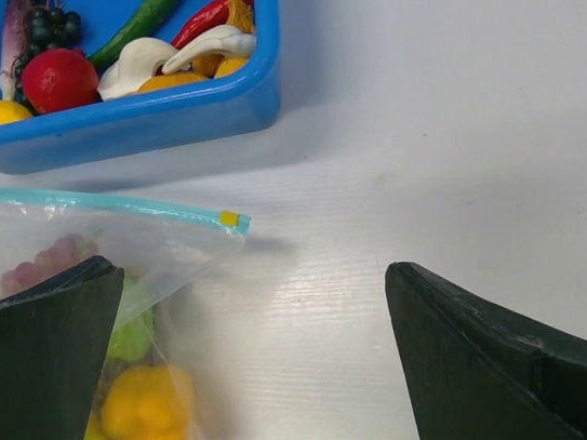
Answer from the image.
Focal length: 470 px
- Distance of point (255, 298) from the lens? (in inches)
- 16.0 in
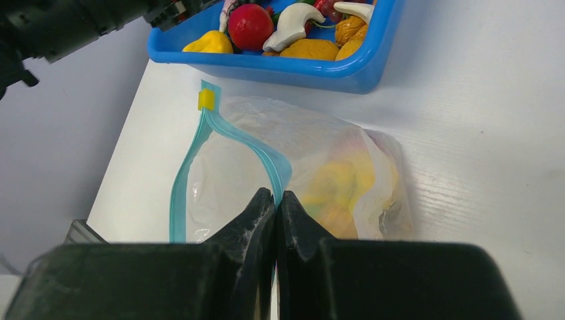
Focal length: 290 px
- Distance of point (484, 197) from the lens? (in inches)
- 11.7 in
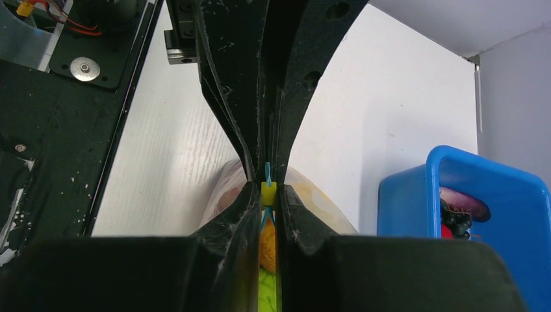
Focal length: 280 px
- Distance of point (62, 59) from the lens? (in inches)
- 12.4 in
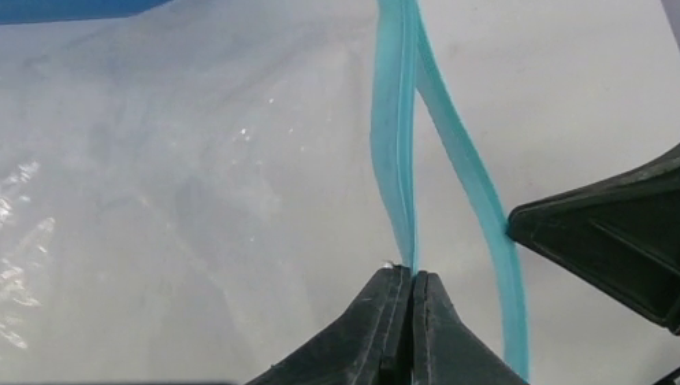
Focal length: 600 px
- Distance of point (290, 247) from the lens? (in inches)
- 16.7 in
